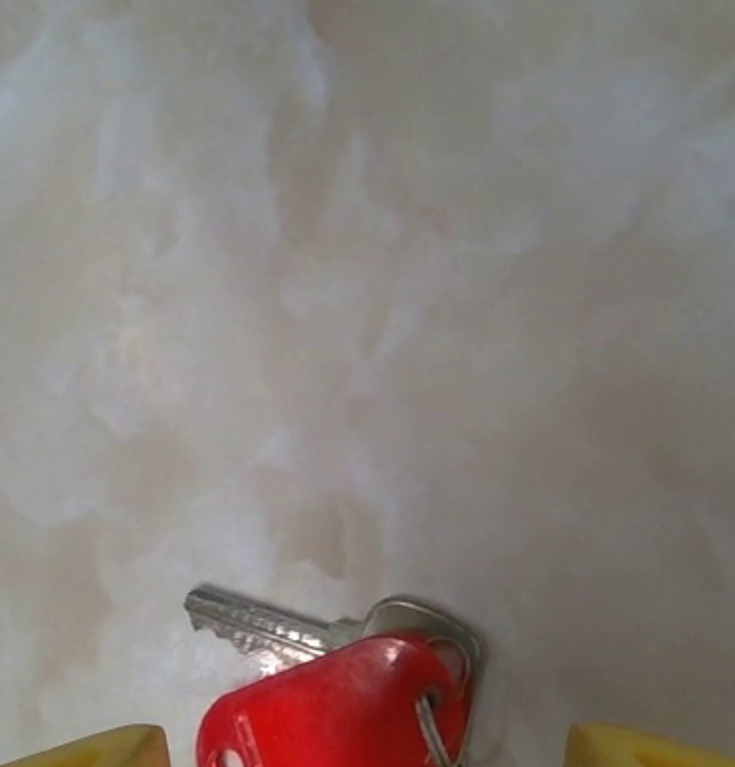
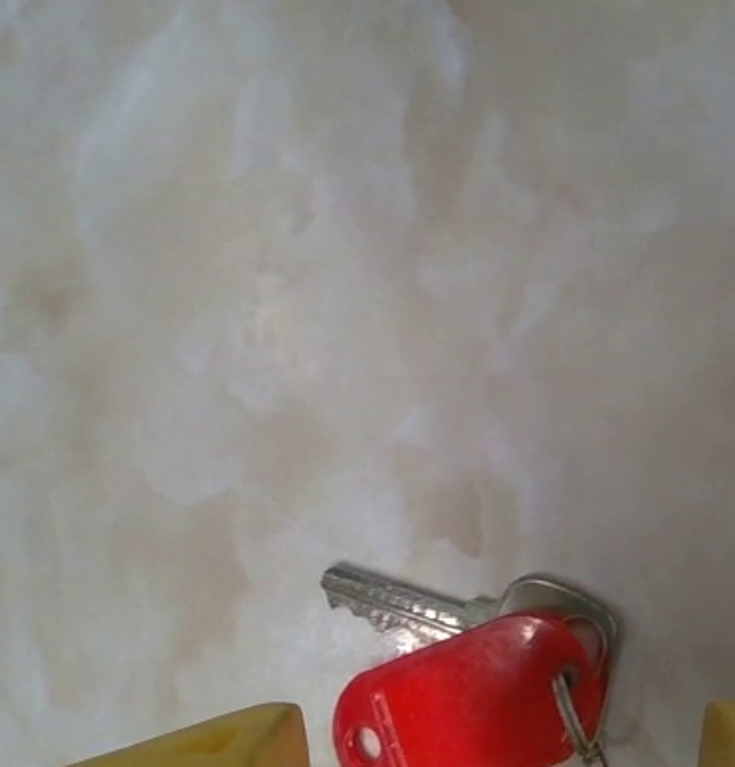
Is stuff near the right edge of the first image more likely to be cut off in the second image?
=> Yes
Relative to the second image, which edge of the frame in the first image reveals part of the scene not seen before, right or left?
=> Right
